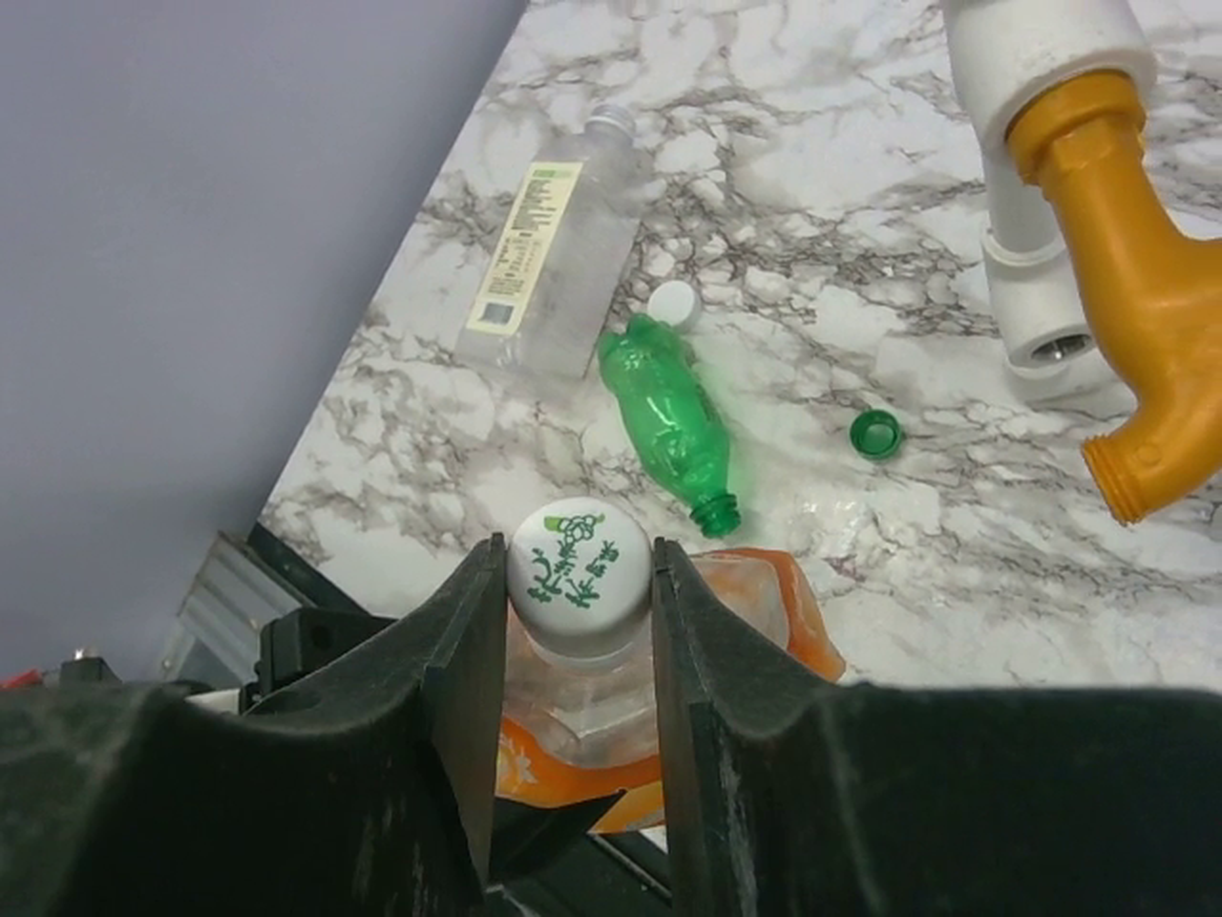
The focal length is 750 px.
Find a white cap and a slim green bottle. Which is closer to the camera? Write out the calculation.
White cap: pixel (579, 554), depth ≈ 14.3 cm
Slim green bottle: pixel (676, 430), depth ≈ 48.0 cm
Depths: 14.3 < 48.0
Closer to the camera: white cap
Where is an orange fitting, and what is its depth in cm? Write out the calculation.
Pixel: (1148, 277)
Edge pixels: (1085, 74), (1188, 491)
Size in the image = √((1188 - 1085)² + (491 - 74)²) = 430 px
Actual size ≈ 9.4 cm
Depth = focal length · actual size / size in the image = 750 · 9.4 / 430 = 16.4 cm
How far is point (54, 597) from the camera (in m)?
0.640
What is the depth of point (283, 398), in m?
0.740
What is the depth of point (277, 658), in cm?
22.1
